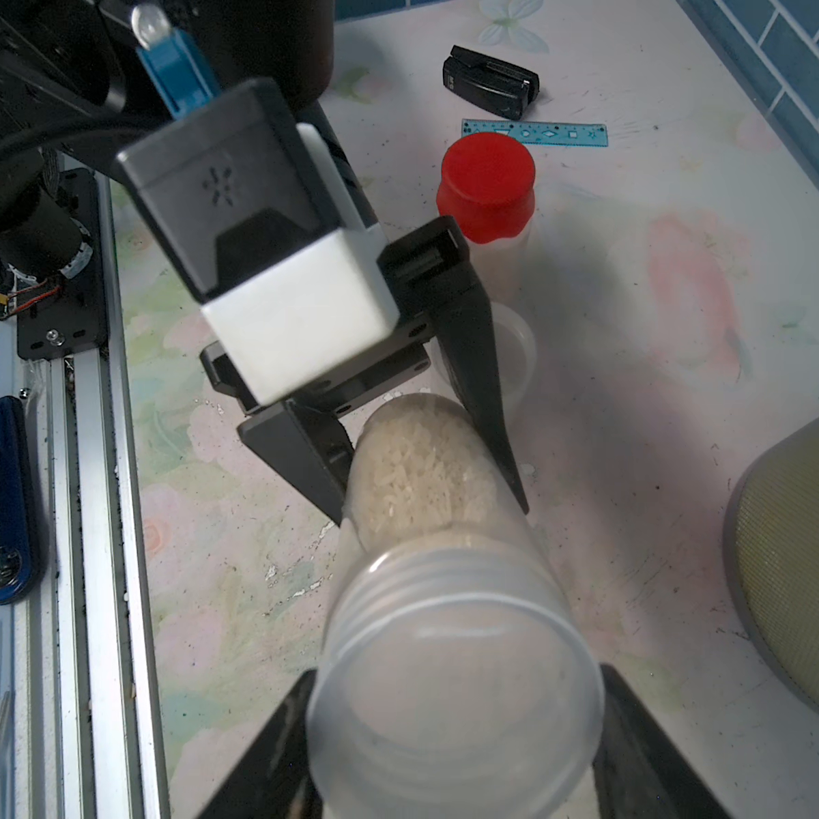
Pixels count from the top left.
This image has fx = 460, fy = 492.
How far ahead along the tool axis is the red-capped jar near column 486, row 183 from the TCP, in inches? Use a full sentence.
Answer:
The gripper's remaining advance to be level with the red-capped jar near column 486, row 183 is 11.5 inches.
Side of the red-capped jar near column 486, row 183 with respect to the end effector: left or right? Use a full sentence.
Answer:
To grasp the red-capped jar near column 486, row 183, the jaws have to slide right.
